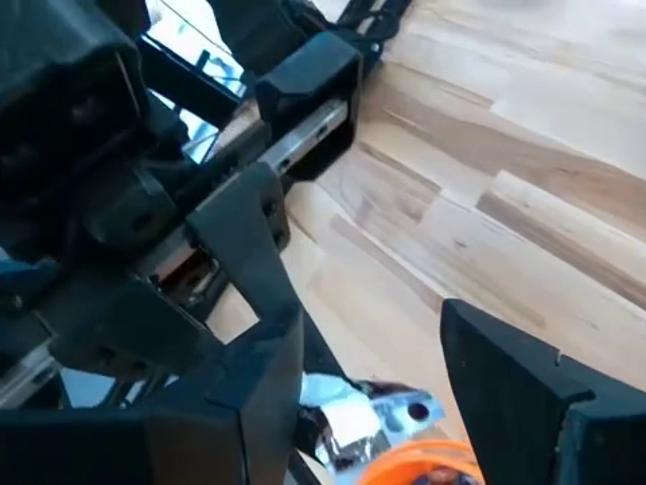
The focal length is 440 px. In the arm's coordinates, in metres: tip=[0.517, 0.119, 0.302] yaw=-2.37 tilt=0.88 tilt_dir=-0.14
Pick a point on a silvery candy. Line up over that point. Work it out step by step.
Silvery candy: at (360, 406)
Going straight down, the gripper lands at: (583, 359)
Offset right in the picture ≈ 0.000 m
Offset up in the picture ≈ -0.021 m
Picture right, in the arm's axes = (cos(yaw), sin(yaw)) = (cos(-2.37), sin(-2.37)) = (-0.717, -0.697)
Picture up, in the arm's axes = (-sin(yaw), cos(yaw)) = (0.697, -0.717)
Move = offset right × picture right + offset up × picture up = 0.000 × (-0.717, -0.697) + (-0.021) × (0.697, -0.717) = (-0.015, 0.015) m
Target = tip + move = (0.517, 0.119) + (-0.015, 0.015) = (0.502, 0.134) m
Distance to move = √((-0.015)² + 0.015²) = 0.021 m
Lined up before the move (within 0.02 m)? 0.021 ≥ 0.02, so no
